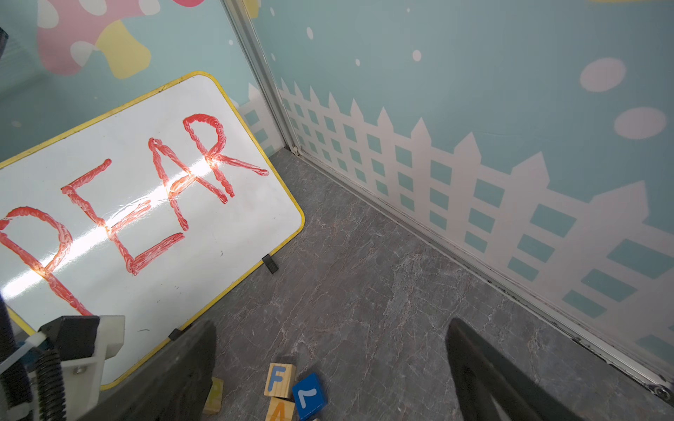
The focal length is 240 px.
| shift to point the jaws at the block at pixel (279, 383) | left 6.2 cm, then down 21.1 cm |
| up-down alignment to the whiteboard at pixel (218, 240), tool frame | down 12.2 cm |
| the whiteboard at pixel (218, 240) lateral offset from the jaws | left 17.7 cm |
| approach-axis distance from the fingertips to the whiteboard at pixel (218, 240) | 23.9 cm |
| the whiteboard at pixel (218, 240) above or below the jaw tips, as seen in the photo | above |
